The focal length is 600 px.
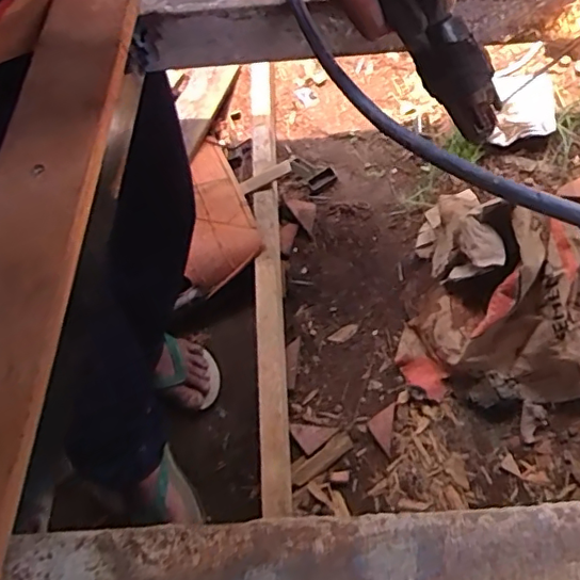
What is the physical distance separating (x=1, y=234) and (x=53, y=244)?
0.107 feet

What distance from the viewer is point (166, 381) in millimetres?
1053

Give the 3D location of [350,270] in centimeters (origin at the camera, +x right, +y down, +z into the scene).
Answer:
(11.4, -3.8, 111.1)

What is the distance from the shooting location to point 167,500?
3.163 feet

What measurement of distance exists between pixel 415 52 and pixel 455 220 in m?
0.636

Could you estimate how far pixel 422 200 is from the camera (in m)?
1.127

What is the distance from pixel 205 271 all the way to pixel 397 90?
1.860 ft

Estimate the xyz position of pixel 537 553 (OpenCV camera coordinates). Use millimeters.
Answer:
(105, 110, 256)

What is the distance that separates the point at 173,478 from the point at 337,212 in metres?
0.540

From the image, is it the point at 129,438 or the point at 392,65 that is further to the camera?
the point at 392,65

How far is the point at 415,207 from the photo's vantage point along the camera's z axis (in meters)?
1.126

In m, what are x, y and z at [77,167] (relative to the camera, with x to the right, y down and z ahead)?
(-0.126, -0.074, 0.366)

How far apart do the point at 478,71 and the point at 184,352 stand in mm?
807

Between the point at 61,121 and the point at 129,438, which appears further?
the point at 129,438

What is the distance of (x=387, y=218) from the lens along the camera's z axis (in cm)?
112.9

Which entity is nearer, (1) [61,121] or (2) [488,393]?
(1) [61,121]

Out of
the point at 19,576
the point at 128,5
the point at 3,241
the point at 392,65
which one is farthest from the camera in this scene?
the point at 392,65

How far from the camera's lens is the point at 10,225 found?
1.158 feet

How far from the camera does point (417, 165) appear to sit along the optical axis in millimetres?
1164

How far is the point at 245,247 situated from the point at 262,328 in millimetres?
153

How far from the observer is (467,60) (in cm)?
35.4

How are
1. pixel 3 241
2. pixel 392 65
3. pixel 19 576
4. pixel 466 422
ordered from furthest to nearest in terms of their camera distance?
pixel 392 65
pixel 466 422
pixel 3 241
pixel 19 576

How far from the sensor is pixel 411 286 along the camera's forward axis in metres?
1.058
